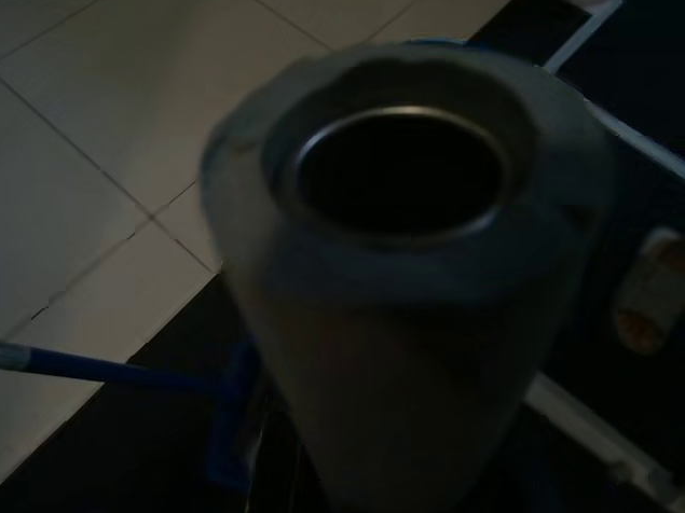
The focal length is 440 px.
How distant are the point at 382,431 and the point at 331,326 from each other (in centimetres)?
2.3

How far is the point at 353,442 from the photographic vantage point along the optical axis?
6.6 cm

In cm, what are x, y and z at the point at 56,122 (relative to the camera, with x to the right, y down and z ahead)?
(-58.7, -27.6, 88.5)

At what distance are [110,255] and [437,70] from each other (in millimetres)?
850

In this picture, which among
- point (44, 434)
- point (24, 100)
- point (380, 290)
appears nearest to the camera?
point (380, 290)

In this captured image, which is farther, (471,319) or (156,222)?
(156,222)

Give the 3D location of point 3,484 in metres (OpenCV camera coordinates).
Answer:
(-0.477, 0.322, 0.619)

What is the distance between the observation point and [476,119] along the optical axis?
0.193ft

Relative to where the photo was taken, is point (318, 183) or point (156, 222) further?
point (156, 222)

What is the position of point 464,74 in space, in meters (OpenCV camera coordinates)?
(0.016, -0.024, 0.058)

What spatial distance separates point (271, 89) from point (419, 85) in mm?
20

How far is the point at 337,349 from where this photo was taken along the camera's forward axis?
0.164 feet

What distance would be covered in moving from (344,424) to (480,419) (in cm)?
1.9

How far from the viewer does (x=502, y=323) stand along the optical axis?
0.05 meters

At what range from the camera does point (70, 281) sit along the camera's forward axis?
0.76m

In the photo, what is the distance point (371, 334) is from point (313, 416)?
24 mm

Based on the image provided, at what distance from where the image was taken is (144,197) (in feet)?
2.75

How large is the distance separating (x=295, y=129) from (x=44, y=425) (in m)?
0.79

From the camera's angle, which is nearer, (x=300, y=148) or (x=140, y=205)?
(x=300, y=148)

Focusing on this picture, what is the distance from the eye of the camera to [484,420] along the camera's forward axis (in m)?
0.06

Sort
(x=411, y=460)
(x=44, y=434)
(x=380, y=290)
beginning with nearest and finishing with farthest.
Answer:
(x=380, y=290), (x=411, y=460), (x=44, y=434)

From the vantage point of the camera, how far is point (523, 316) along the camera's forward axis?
51mm

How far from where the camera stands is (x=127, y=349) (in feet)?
2.37
